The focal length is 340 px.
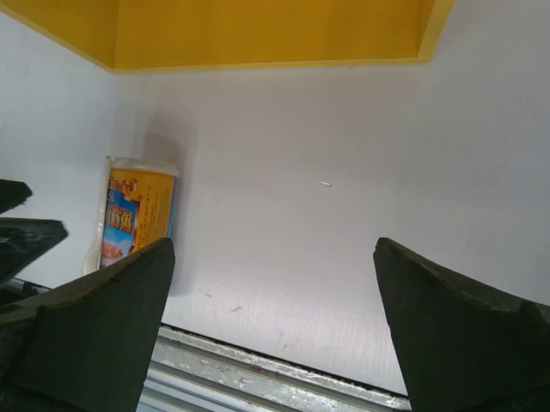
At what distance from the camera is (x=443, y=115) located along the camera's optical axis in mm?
300

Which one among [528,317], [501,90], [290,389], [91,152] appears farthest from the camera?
[91,152]

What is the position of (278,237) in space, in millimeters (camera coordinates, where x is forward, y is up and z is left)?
(336, -31, 0)

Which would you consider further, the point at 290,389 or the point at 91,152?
the point at 91,152

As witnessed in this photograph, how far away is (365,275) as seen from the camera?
313 millimetres

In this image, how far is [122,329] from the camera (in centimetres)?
9.9

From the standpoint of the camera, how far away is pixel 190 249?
36.0 cm

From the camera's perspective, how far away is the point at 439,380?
0.09 m

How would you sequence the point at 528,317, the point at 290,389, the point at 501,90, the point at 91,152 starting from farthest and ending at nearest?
1. the point at 91,152
2. the point at 290,389
3. the point at 501,90
4. the point at 528,317

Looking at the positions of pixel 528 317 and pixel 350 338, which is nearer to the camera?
pixel 528 317

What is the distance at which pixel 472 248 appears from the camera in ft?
0.95

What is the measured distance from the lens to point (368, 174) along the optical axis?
1.034 ft

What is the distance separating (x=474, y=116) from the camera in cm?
29.3

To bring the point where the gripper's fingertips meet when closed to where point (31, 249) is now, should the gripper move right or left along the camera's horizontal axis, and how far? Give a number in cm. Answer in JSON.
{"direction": "left", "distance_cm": 14.2}

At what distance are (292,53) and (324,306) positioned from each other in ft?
0.81

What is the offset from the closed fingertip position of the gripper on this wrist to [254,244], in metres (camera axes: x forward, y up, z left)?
(0.192, -0.022, 0.021)

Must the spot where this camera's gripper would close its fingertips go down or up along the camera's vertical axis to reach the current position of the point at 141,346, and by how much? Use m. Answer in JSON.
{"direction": "down", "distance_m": 0.031}

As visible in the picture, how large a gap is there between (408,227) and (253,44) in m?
0.24

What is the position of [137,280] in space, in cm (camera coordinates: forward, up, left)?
(11.0, -2.4, 4.6)

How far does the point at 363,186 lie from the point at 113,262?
244 mm

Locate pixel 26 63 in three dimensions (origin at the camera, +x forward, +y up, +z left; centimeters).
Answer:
(42.8, 18.4, 32.4)

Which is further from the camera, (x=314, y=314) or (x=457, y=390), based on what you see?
(x=314, y=314)

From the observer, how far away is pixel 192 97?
365 mm

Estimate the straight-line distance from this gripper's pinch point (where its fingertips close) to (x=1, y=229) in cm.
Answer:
15.0

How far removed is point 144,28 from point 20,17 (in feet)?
0.39

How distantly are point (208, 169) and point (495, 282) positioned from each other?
0.29 meters

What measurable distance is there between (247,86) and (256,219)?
0.14 m
